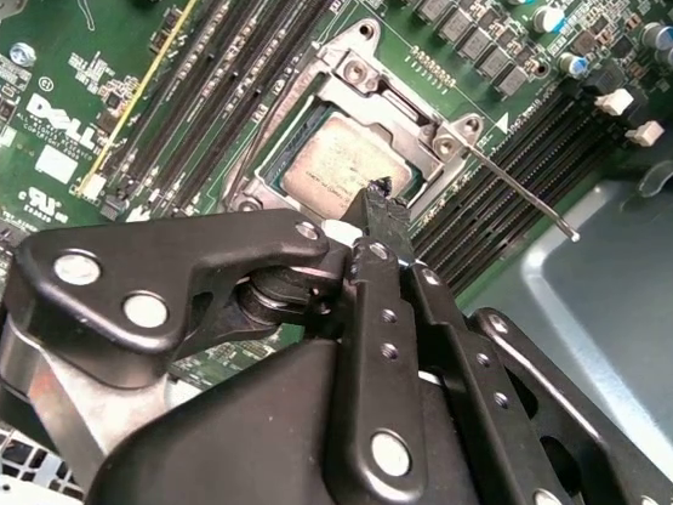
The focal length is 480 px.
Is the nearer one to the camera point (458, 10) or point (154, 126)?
point (458, 10)

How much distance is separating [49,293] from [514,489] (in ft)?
0.230

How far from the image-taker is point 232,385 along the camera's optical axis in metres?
0.072

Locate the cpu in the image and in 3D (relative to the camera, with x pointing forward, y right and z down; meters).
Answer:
(337, 162), at (0.189, 0.000, -0.036)

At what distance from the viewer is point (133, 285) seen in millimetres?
73

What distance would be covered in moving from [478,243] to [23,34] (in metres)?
0.196

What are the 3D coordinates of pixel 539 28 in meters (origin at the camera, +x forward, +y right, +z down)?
(0.171, 0.074, -0.081)

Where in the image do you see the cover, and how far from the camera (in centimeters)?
[395,92], 17.7 centimeters

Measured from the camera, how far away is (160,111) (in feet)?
0.592

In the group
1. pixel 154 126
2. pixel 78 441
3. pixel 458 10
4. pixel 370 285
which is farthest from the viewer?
pixel 154 126

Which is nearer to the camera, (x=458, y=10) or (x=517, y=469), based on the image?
(x=517, y=469)

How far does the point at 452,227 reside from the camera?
8.38 inches

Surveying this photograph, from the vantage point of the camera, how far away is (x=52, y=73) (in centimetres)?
17.4

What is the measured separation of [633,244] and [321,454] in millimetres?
168

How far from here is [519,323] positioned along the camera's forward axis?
8.04 inches

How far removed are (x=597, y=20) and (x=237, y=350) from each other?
0.212 metres

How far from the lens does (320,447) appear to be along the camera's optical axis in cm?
6.9

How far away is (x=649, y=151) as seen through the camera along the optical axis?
19.7 cm

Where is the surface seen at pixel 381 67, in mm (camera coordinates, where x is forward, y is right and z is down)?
(175, 17, -68)
